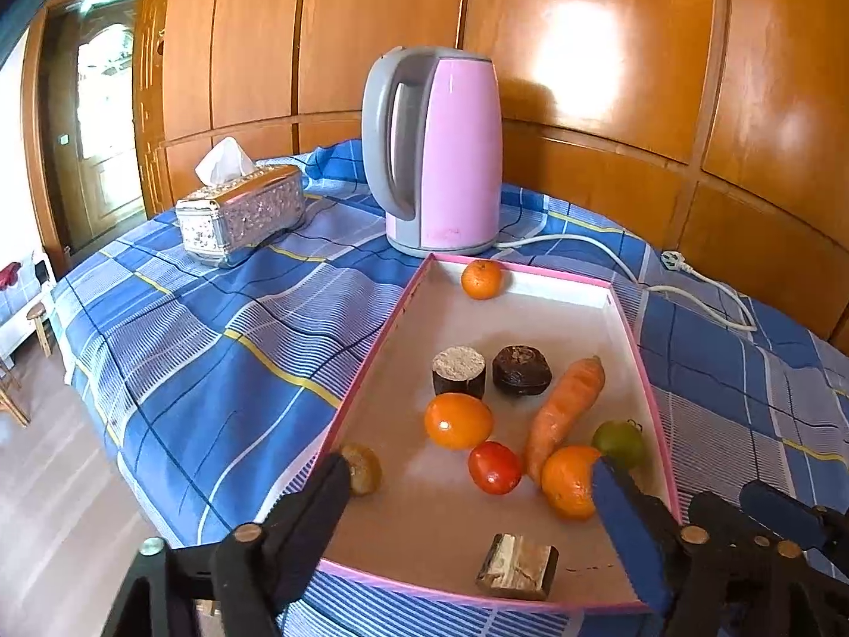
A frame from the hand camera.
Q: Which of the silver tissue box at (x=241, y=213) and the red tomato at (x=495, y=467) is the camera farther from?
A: The silver tissue box is more distant.
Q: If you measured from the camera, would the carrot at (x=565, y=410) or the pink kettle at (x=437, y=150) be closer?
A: The carrot is nearer the lens.
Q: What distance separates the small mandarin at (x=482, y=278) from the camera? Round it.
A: Its depth is about 32 centimeters.
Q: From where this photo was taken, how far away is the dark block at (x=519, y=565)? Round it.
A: 13 centimeters, roughly.
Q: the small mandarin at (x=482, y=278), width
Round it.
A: Roughly 4 centimeters.
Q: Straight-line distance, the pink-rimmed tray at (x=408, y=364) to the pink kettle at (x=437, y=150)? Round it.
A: About 22 centimeters apart.
